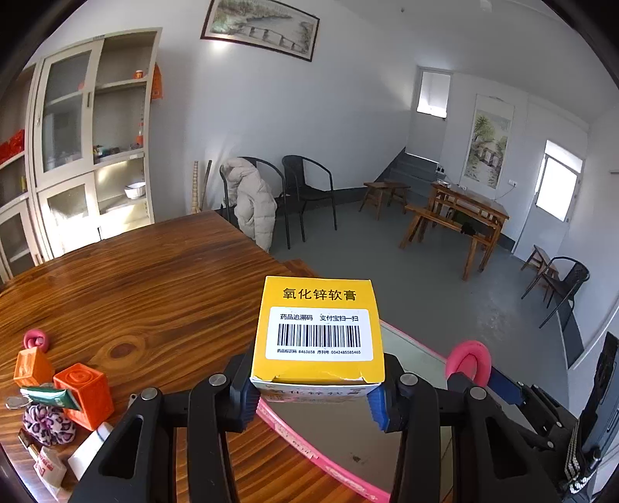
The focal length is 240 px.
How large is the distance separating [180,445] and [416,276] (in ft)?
6.65

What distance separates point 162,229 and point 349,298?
632 millimetres

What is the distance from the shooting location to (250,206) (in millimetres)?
1656

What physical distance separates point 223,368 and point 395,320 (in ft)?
4.41

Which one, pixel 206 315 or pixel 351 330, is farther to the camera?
pixel 206 315

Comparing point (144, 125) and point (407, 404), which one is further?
point (144, 125)

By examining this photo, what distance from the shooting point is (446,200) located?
2.29 m

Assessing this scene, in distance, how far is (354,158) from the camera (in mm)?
2932

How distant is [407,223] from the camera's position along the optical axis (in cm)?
301.2

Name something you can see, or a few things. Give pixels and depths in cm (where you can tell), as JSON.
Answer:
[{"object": "pink-rimmed container", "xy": [309, 453], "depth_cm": 16.8}, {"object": "leopard scrunchie", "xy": [48, 425]}, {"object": "yellow ointment box", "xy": [317, 329], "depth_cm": 8.1}, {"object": "sachet", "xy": [50, 468]}, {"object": "wooden table", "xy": [154, 278], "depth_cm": 37.8}]

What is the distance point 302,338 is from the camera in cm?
7.9

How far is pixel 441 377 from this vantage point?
9.98 inches

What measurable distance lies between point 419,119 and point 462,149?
969mm

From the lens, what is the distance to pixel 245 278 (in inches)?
16.66

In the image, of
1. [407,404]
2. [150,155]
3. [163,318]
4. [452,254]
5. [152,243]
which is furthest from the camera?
[452,254]

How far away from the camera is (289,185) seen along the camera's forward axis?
2.20 metres

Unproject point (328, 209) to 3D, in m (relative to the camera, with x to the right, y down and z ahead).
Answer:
(0.191, -0.788, 2.947)

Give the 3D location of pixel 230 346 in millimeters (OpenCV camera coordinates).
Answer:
(-110, 98, 293)
